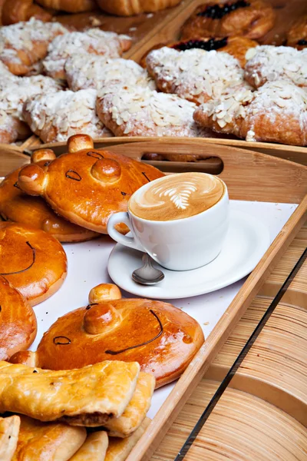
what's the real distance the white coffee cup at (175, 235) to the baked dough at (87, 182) 0.164 metres
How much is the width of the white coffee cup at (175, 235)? 0.090 metres
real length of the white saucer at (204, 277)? 0.152 metres
